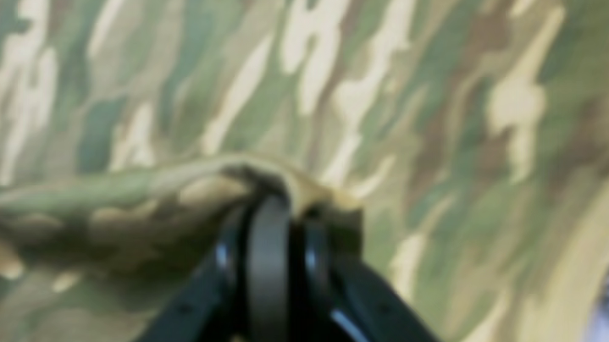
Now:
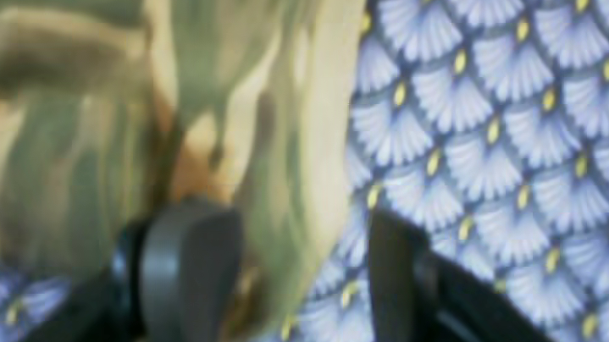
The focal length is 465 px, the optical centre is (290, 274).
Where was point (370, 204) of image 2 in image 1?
out of view
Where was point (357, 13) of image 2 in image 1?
[586, 287]
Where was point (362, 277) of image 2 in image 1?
out of view
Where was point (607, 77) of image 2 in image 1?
out of view
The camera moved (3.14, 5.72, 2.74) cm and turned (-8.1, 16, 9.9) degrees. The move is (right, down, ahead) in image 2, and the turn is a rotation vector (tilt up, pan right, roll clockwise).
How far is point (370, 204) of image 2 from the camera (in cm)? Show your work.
In image 1: out of view, so can't triangulate
Depth by eye ≈ 17.8 cm
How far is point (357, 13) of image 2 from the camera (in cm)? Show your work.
In image 1: (586, 287)
Lens distortion: small
With the camera's turn undone = (586, 287) rotated by (8.1, -16, -9.9) degrees = (423, 188)
Disparity in y = 188 - 13 = 175 px
Pixels from centre = 188 - 274 = -86 px
Depth = (focal length * move down - pixels from centre * move ahead) / disparity = (465 * 5.72 - (-86) * 2.74) / 175 = (2659.8 - (-235.64)) / 175 = 2895.44 / 175 = 16.5 cm
